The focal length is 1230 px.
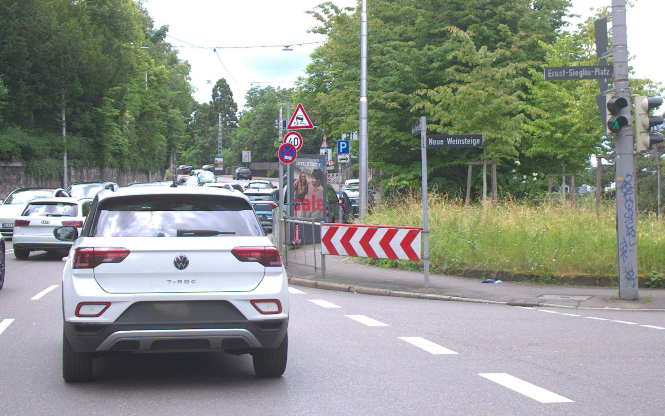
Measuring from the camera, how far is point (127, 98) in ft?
231

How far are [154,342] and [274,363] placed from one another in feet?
4.14

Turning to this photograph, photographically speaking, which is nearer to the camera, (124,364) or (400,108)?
(124,364)

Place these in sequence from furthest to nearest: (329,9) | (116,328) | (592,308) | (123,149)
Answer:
1. (123,149)
2. (329,9)
3. (592,308)
4. (116,328)

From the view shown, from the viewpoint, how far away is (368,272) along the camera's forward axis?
2230 cm

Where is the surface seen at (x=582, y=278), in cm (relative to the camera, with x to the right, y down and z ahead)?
(423, 118, 2090)

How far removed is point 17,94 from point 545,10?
2391 centimetres

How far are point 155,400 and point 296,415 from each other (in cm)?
110

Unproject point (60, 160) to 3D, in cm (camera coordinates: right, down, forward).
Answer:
(-1306, -225, 5919)

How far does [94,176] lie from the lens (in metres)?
66.7

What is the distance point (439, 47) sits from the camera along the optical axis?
122ft

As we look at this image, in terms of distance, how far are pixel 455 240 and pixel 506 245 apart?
1.10 metres

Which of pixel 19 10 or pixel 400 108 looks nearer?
pixel 400 108

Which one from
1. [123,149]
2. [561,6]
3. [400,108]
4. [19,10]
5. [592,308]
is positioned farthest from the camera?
[123,149]

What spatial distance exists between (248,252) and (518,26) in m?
28.5

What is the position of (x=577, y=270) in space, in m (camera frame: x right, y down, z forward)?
(4.19, 1.06, 21.14)

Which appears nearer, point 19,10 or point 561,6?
point 561,6

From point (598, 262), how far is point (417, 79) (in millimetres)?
23121

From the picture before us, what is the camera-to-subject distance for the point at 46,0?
61153mm

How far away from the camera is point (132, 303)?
8740 millimetres

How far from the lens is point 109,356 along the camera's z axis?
872cm

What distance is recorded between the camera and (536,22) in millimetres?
37852

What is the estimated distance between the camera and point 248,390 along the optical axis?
373 inches
